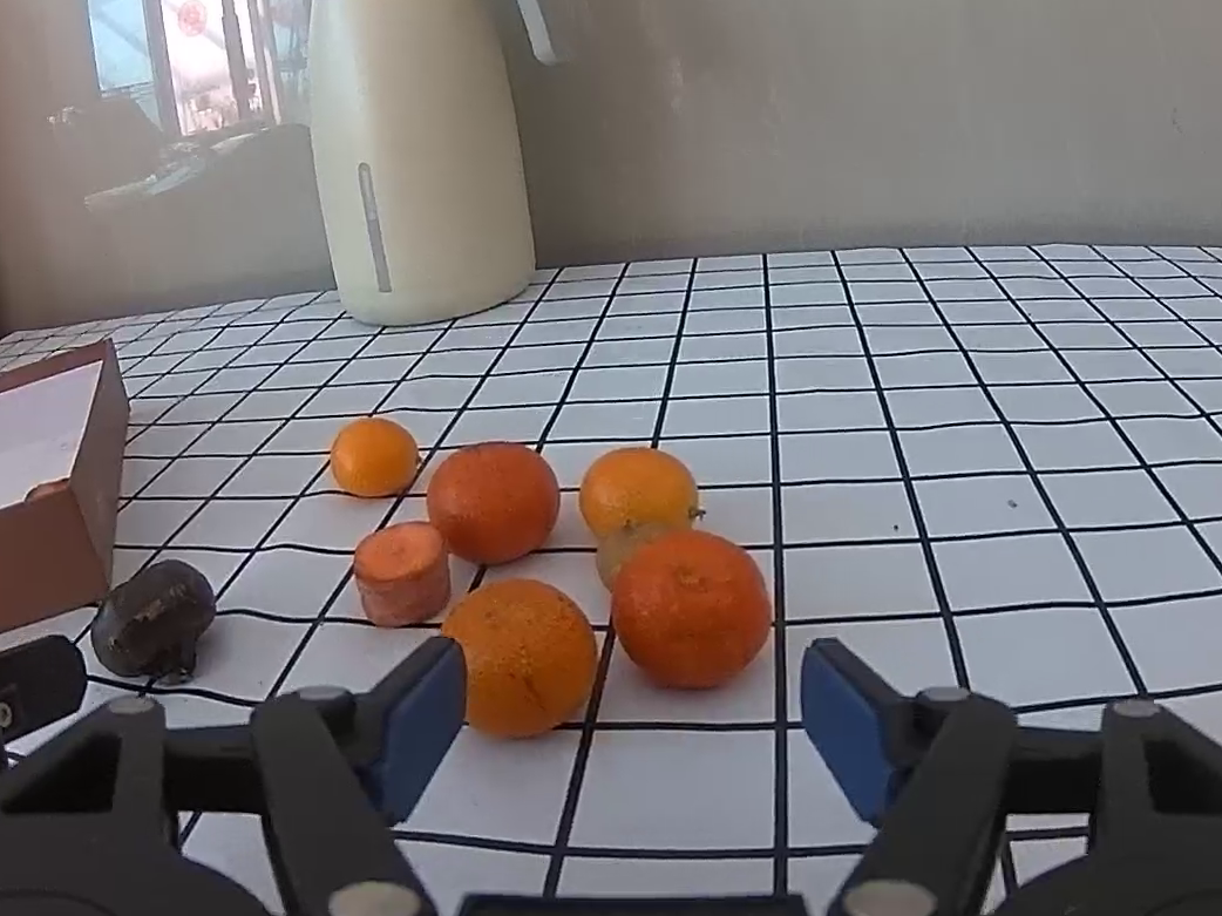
**Question:** Check whether the small orange fruit near (496, 492) measures more than 0.03 meters from side to side. Answer yes or no.
**Answer:** Yes

**Question:** How far is the jug from me, looking through this camera (m)?
**Answer:** 0.470 meters

**Question:** Find the distance between the small orange fruit near (496, 492) and the jug near (412, 104). Measure in m.
**Answer:** 0.307 meters

